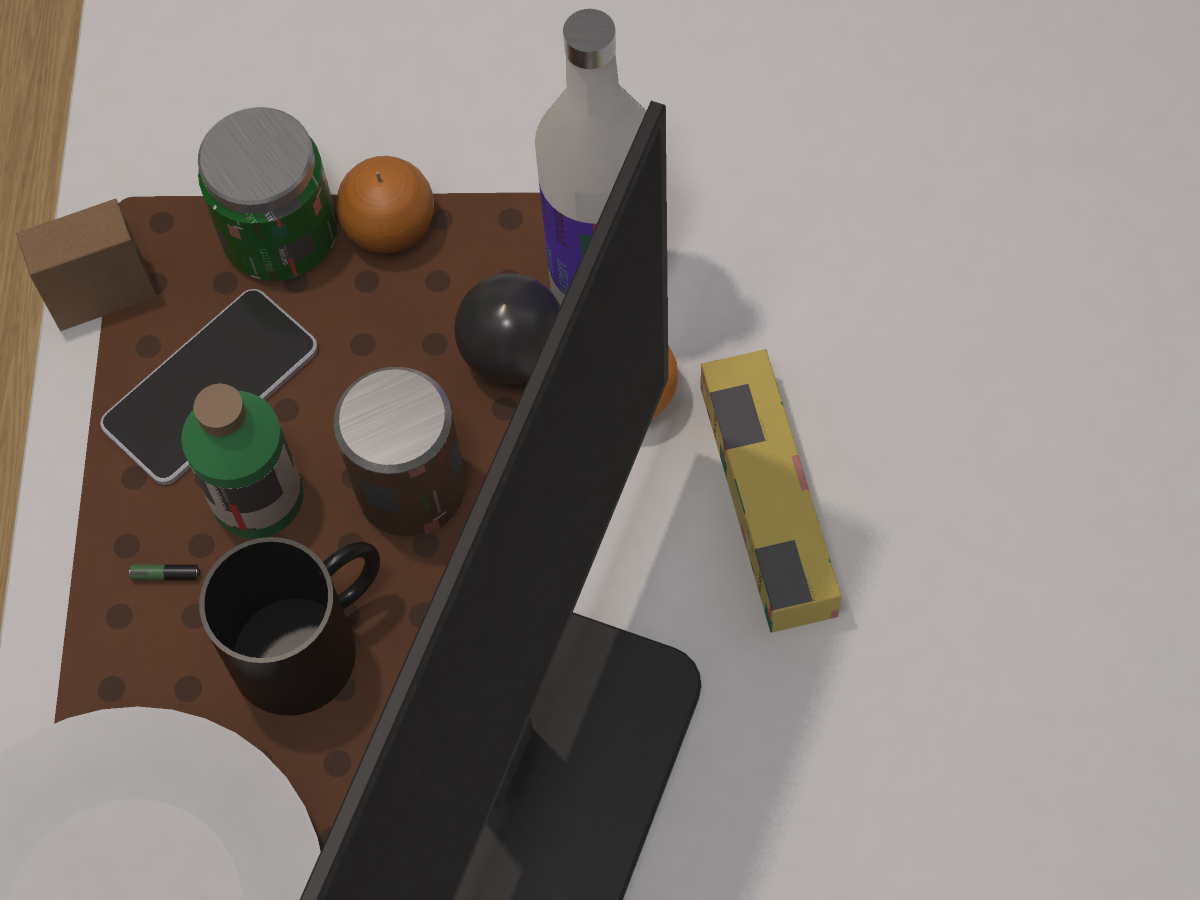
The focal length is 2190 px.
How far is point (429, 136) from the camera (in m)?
1.580
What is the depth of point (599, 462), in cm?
124.7
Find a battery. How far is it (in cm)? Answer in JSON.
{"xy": [164, 572], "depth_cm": 143.1}
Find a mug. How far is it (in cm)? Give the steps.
Position in the image: (280, 616)
Edges: (202, 622), (350, 630)
Apparent size = sqrt((350 - 202)**2 + (630 - 622)**2) = 148 px
Physical size ~ 9.1 cm
Depth = focal length * physical size / apparent size = 2190 * 9.1 / 148 = 134.7 cm
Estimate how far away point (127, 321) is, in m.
1.523
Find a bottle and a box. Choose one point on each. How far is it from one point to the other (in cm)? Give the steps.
Bottle: at (242, 462), depth ~ 135.9 cm
Box: at (86, 264), depth ~ 146.3 cm
Offset across the image ~ 17.9 cm
Depth offset = 146.3 - 135.9 = 10.4 cm
Straight-line distance = sqrt(offset across the image**2 + depth offset**2) = sqrt(17.9**2 + 10.4**2) = 20.7 cm
